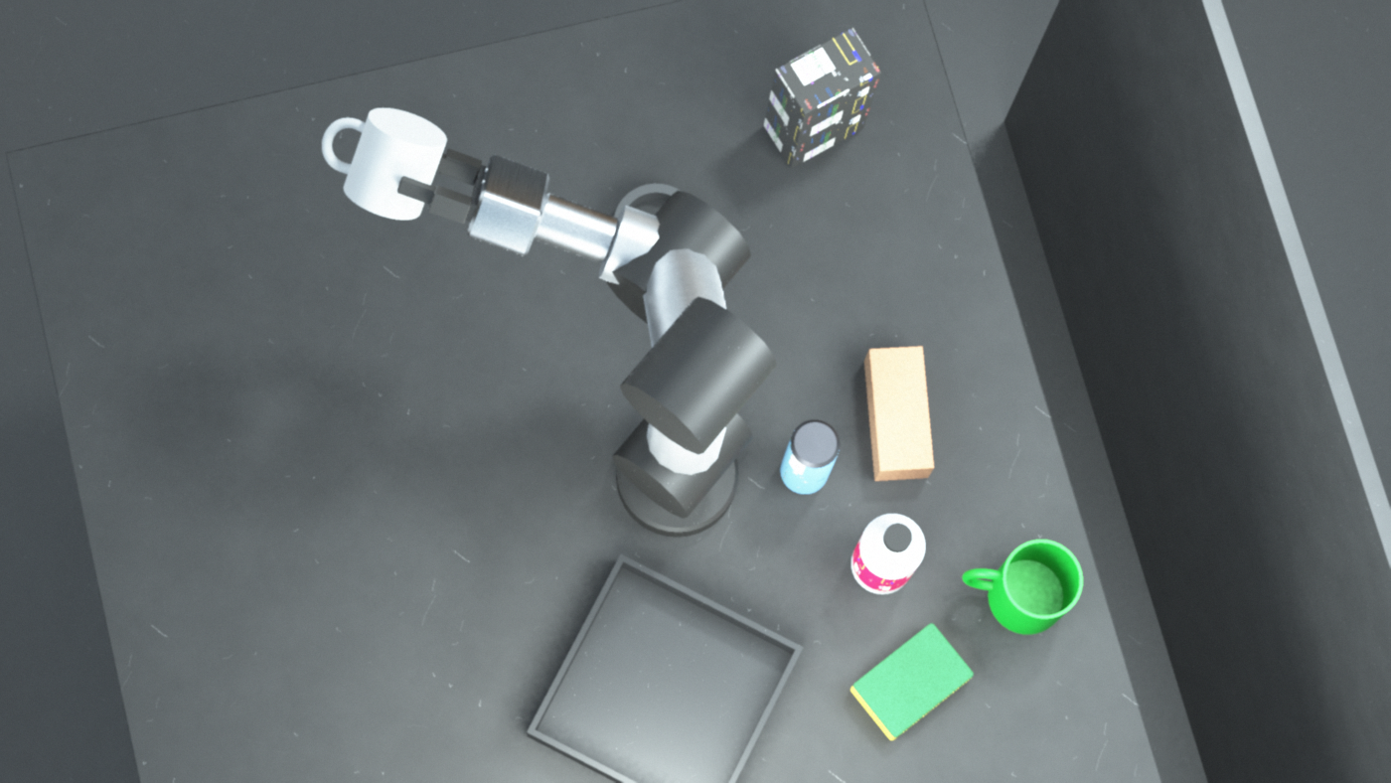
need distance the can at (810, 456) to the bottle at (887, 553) 0.4 feet
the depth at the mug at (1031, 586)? 9.6 feet
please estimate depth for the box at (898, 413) 9.6 feet
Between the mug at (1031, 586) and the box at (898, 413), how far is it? 0.8 feet
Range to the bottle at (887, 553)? 9.2 feet
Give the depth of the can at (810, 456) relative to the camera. 9.3 feet
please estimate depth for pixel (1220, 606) 11.1 feet
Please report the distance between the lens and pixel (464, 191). 9.9 feet
